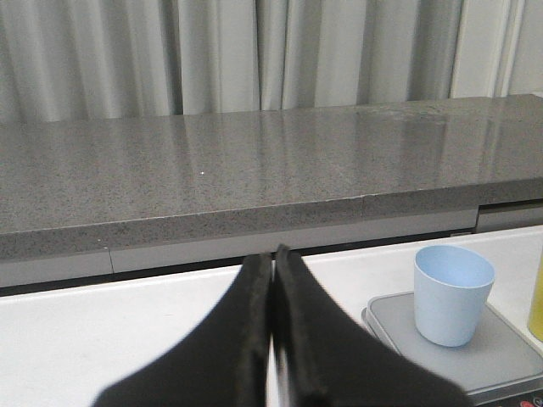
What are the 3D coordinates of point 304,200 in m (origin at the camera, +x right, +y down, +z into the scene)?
(0.048, 0.024, 0.620)

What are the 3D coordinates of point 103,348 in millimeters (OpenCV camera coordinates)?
(-195, 191, 487)

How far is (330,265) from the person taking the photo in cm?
63.1

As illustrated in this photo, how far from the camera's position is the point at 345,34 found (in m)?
1.18

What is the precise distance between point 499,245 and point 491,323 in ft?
0.84

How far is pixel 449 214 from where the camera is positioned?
2.279 ft

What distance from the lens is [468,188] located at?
666 mm

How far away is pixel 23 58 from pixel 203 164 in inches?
24.17

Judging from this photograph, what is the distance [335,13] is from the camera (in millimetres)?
1161

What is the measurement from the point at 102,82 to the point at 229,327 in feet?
3.69

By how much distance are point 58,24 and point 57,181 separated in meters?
0.52

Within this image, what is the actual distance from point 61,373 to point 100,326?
0.07 meters

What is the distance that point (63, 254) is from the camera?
0.58 meters

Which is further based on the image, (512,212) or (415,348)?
(512,212)

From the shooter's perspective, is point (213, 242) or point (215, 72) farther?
point (215, 72)

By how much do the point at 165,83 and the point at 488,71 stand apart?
3.150ft

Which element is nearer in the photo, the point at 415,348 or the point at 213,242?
the point at 415,348

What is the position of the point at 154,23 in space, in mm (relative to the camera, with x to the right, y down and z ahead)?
(-293, -403, 1046)

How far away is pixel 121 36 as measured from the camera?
3.494 feet

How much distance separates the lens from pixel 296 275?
4.13 inches

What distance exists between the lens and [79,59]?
1.06 meters

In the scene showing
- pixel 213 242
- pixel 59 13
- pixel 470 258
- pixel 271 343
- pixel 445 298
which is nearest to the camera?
pixel 271 343

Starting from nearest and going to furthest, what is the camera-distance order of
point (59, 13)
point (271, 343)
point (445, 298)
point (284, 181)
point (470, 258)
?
point (271, 343) → point (445, 298) → point (470, 258) → point (284, 181) → point (59, 13)
